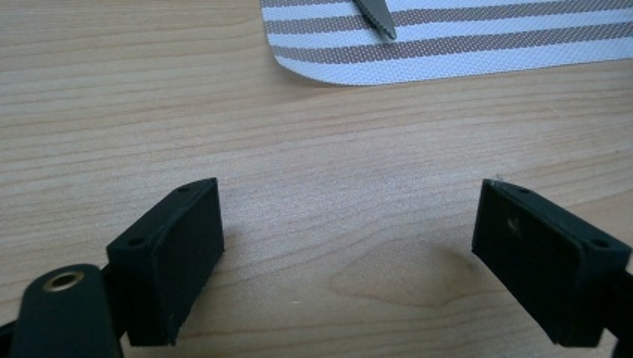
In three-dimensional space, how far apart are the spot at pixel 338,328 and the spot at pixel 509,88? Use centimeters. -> Just about 12.7 cm.
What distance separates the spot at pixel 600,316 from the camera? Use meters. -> Close to 0.065 m.
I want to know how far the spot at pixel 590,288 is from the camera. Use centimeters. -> The spot at pixel 590,288 sits about 6.3 cm away.
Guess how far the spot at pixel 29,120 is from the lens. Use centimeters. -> It's roughly 12.2 cm from the lens.
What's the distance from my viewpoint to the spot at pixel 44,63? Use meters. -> Estimated at 0.136 m.
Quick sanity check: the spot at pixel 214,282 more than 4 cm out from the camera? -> Yes
